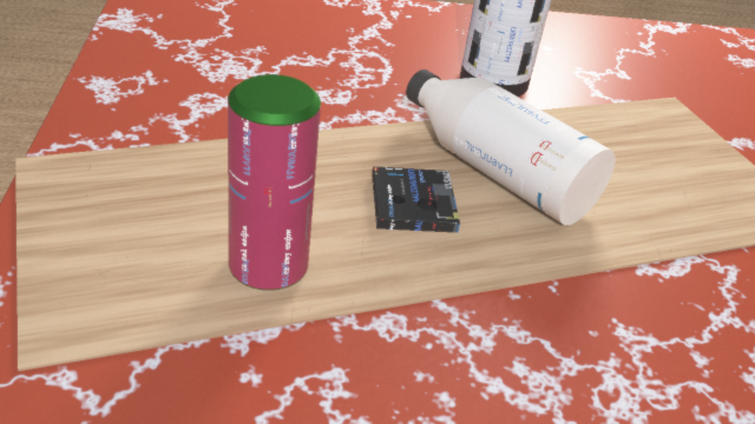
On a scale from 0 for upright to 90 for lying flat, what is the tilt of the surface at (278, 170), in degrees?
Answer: ~0 deg
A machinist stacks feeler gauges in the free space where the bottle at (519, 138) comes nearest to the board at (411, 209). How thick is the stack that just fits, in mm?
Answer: ~18 millimetres
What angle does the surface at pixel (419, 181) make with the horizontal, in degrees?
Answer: ~0 deg
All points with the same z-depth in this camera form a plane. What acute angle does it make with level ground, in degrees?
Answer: ~52 deg
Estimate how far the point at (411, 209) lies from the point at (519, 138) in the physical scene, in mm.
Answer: ~97 millimetres
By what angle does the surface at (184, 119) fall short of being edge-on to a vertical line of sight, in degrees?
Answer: ~90 deg
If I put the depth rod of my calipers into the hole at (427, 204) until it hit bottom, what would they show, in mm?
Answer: ~5 millimetres
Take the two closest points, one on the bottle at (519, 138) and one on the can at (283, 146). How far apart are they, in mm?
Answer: ~162 millimetres
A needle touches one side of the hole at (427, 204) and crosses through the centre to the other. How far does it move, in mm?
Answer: ~15 millimetres
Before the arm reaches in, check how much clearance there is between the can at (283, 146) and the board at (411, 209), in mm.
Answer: ~62 millimetres
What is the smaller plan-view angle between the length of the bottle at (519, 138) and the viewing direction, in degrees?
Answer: ~48 deg
